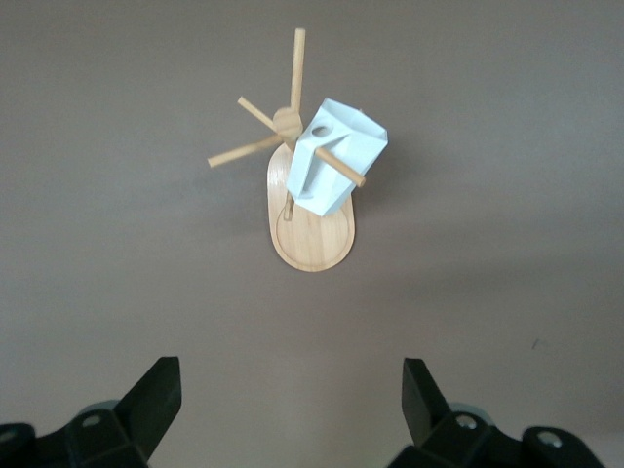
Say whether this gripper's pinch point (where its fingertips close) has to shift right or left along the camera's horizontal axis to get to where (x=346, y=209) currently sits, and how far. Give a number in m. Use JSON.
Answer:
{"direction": "right", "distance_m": 0.061}

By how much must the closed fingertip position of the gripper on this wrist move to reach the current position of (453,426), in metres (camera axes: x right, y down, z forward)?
(0.049, -0.010, -0.060)

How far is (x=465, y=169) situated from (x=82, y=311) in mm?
695

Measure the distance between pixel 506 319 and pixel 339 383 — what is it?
0.998 ft

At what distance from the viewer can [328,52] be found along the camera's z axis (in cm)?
59.7

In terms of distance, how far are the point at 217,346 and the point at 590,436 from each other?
2.182 feet

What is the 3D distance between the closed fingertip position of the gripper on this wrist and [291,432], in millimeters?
581

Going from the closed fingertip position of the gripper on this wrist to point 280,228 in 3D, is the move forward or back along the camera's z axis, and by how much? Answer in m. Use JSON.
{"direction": "forward", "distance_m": 0.456}

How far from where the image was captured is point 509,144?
1.979 feet

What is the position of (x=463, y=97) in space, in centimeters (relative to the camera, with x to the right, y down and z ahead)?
(23.6, -22.5, 59.7)

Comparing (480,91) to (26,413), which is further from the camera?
(26,413)

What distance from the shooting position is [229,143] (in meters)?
0.616

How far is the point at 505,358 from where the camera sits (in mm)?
641

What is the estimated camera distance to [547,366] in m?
0.640

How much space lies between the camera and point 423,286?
2.075 ft

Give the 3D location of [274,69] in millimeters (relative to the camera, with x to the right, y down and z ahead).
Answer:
(-65, -269, 602)

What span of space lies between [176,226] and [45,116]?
28.2 cm

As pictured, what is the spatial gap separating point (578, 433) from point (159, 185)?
0.835 m

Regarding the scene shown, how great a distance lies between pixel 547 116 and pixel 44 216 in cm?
84.8

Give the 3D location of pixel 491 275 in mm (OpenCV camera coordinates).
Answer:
(294, 62, 626)

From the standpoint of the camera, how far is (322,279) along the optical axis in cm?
63.7

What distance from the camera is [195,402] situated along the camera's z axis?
26.34 inches

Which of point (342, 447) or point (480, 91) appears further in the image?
point (342, 447)

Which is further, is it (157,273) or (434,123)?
(157,273)

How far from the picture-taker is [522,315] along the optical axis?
0.632 m
